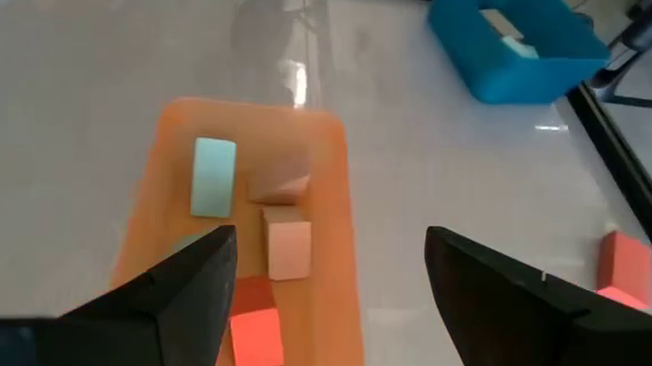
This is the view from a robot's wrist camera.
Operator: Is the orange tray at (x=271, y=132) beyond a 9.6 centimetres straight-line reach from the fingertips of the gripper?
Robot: yes
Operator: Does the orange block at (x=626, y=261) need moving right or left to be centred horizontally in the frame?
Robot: left
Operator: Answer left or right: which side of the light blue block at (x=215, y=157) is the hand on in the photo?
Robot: right
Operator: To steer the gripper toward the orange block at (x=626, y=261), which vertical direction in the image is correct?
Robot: down
